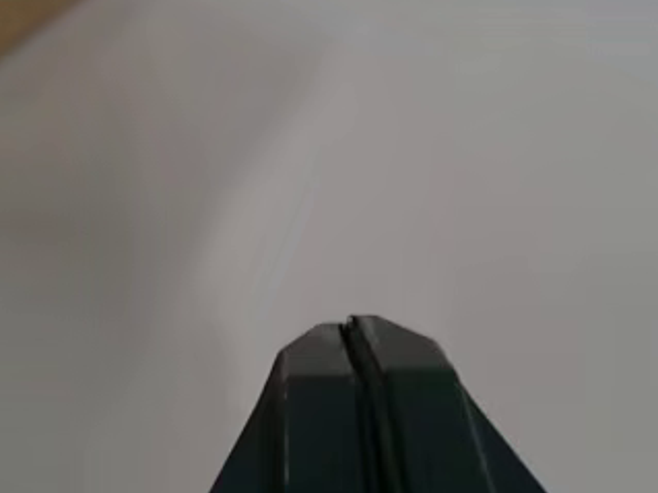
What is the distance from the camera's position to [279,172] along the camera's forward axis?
23.5 centimetres

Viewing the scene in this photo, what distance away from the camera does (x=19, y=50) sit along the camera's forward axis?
0.26 metres

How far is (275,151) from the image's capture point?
243mm

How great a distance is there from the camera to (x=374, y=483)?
0.212ft

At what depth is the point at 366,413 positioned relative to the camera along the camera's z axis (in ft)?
0.23

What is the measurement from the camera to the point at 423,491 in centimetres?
6.1

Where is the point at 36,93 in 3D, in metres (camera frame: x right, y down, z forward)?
(-0.087, -0.045, 0.242)

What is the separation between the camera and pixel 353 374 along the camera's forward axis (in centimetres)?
7.5

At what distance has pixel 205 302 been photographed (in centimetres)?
19.2

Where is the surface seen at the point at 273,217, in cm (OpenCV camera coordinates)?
(-1.5, -0.8, 22.0)

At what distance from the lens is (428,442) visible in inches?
2.60
